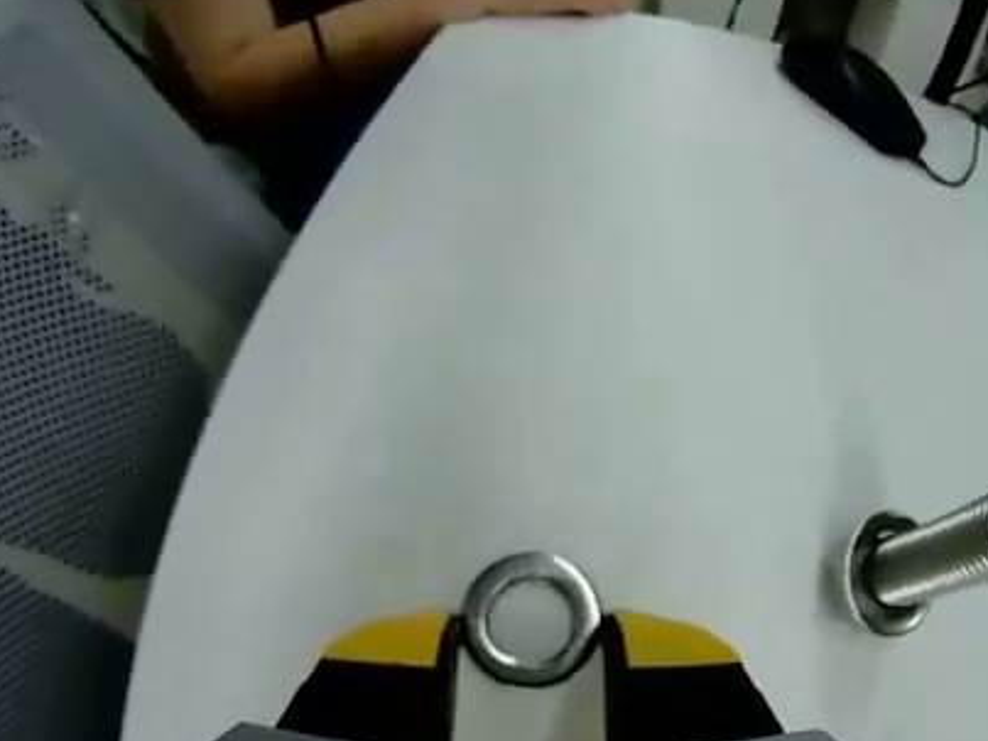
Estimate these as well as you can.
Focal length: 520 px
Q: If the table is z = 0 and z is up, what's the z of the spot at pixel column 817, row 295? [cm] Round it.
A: 0 cm
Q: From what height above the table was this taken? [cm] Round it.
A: 14 cm
